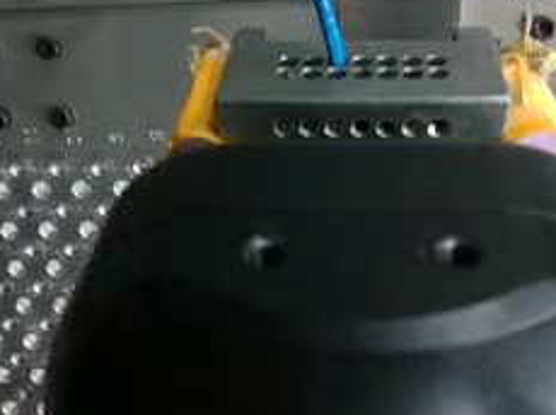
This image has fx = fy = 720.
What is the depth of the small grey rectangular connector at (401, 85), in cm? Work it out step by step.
True size ≈ 4.7 cm
Opposite edges: (223, 85), (506, 85)
Apparent size = 506 - 223 = 283 px
Depth = focal length * true size / apparent size = 720 * 4.7 / 283 = 12.0 cm
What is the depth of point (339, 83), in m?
0.122
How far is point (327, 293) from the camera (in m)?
0.072
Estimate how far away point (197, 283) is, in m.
0.074
